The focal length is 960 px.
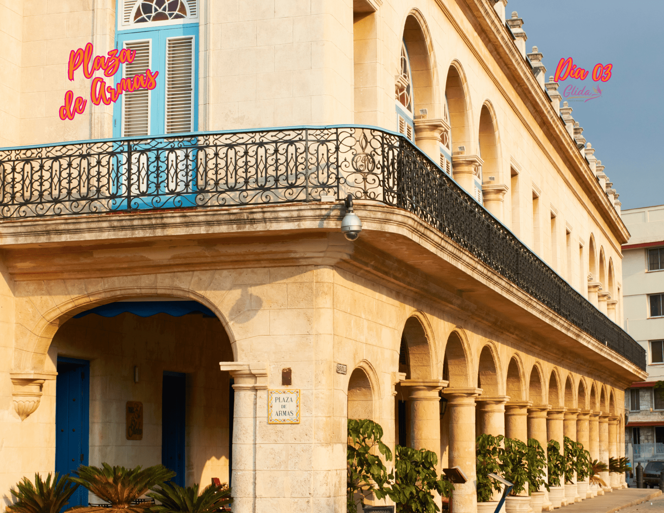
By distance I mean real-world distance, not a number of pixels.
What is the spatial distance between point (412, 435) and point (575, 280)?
1434cm

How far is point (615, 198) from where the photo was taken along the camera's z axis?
39.7 m

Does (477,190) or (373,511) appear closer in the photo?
(373,511)

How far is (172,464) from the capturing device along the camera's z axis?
16172 mm

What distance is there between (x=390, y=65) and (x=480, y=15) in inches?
192

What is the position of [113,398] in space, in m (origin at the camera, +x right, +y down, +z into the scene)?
(-3.30, 2.14, 14.56)

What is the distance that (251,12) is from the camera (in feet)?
40.5

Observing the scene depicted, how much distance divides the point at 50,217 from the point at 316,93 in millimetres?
3551

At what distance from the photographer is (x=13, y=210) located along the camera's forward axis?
473 inches

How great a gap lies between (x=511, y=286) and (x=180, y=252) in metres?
6.60

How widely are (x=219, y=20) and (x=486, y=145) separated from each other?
8628 mm

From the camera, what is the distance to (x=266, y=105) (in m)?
12.1

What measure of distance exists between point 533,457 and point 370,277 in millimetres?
7826

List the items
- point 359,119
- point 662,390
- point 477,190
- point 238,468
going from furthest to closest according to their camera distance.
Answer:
point 662,390
point 477,190
point 359,119
point 238,468

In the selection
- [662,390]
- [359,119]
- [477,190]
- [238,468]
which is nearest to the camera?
[238,468]

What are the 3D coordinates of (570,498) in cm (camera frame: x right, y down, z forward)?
(609, 618, 2461)

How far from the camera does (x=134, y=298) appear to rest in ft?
41.2

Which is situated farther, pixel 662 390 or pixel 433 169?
pixel 662 390

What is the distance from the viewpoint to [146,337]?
1549cm

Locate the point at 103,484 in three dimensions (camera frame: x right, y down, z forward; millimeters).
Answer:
(-2764, 2751, 11641)

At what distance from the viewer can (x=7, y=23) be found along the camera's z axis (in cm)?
1299

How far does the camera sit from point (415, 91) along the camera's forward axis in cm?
1573

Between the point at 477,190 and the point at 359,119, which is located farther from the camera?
the point at 477,190
